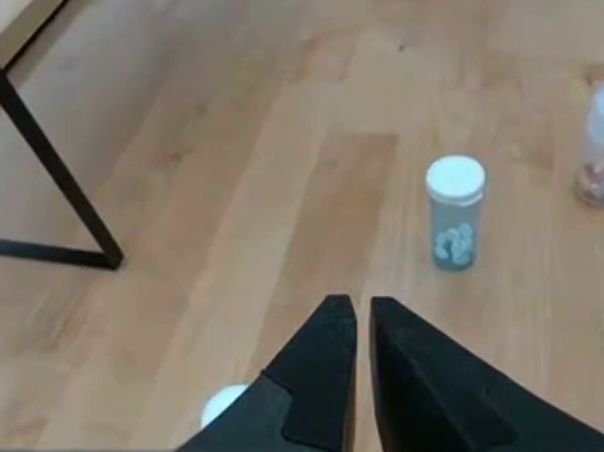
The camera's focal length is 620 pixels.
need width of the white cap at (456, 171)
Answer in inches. Roughly 1.0 inches.
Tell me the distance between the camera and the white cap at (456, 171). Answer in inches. Roughly 11.1 inches.
